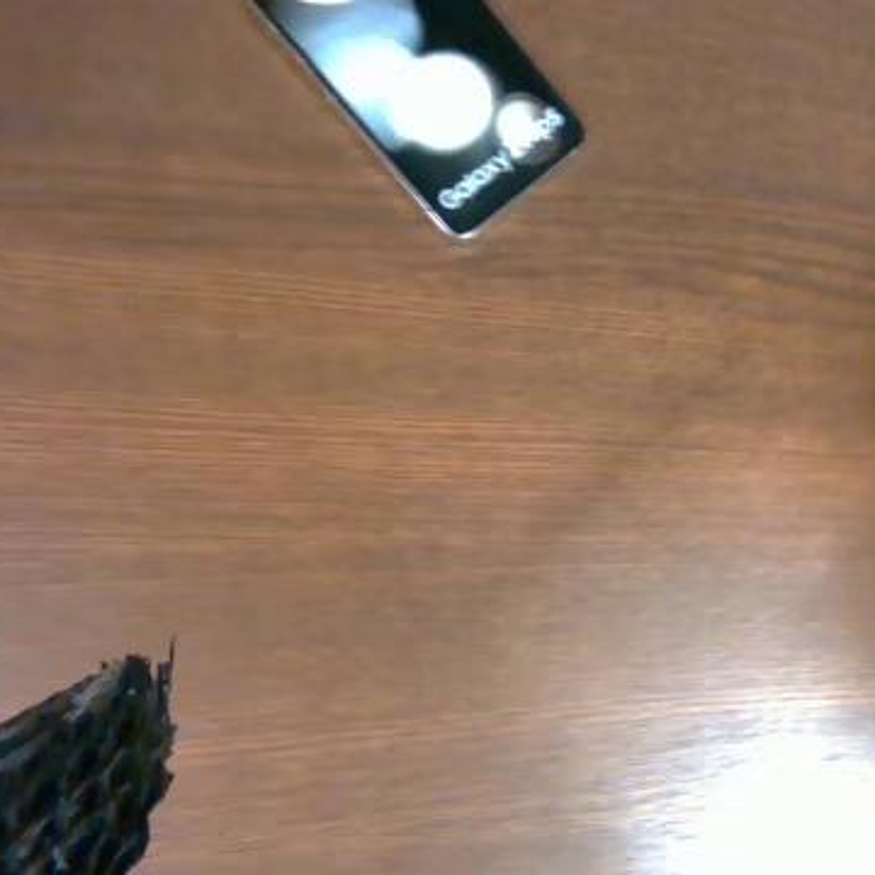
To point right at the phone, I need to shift 5 centimeters to the left and 7 centimeters up.
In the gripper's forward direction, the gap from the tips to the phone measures 24 centimeters.
